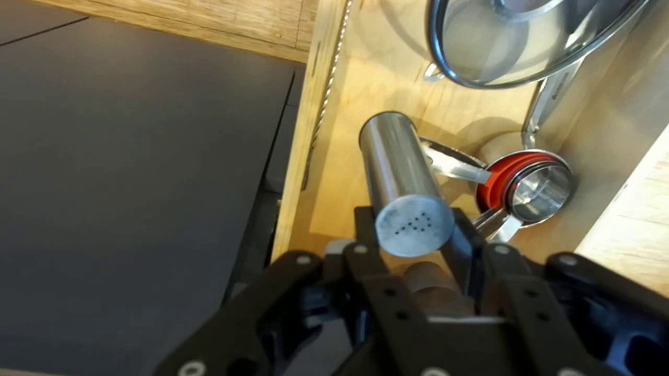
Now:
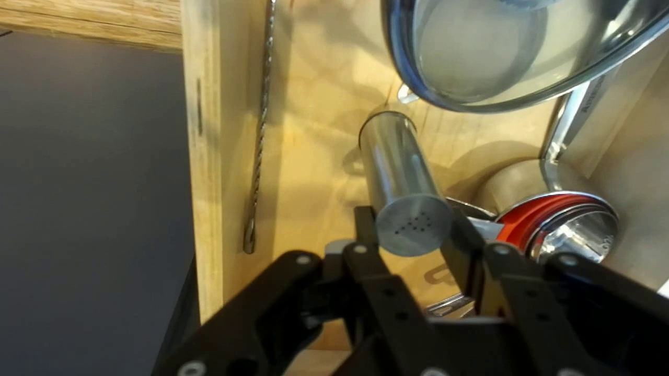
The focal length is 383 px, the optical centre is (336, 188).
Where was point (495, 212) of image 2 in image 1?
[486, 163]
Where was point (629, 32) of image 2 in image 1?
[583, 43]
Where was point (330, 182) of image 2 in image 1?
hidden
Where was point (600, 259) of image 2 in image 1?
[559, 205]
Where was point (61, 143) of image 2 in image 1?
[145, 106]
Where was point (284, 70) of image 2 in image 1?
[348, 51]
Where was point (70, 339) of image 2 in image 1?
[178, 229]
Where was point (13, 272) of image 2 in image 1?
[131, 185]
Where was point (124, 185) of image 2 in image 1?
[197, 140]
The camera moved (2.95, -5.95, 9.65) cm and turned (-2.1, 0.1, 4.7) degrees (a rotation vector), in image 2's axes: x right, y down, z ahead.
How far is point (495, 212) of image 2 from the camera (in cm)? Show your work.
Same point in image 1: (486, 163)
Lens distortion: small
Corrected for the turn = (486, 163) rotated by (2.1, -0.1, -4.7) degrees = (483, 137)
Parallax in y = 137 - 212 = -75 px
Pixels from centre = 137 - 188 = -51 px
Depth = (focal length × move down - pixels from centre × move ahead) / parallax = (383 × (-5.95) - (-51) × 9.65) / (-75) = (-2278.85 - (-492.15)) / (-75) = -1786.7 / (-75) = 23.8 cm
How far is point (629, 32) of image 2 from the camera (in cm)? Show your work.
Same point in image 1: (583, 43)
Lens distortion: small
Corrected for the turn = (583, 43) rotated by (2.1, -0.1, -4.7) degrees = (572, 7)
Parallax in x = 572 - 629 = -57 px
Pixels from centre = 572 - 336 = 236 px
Depth = (focal length × move right - pixels from centre × move ahead) / parallax = (383 × 2.95 - 236 × 9.65) / (-57) = (1129.85 - 2277.4) / (-57) = -1147.55 / (-57) = 20.1 cm
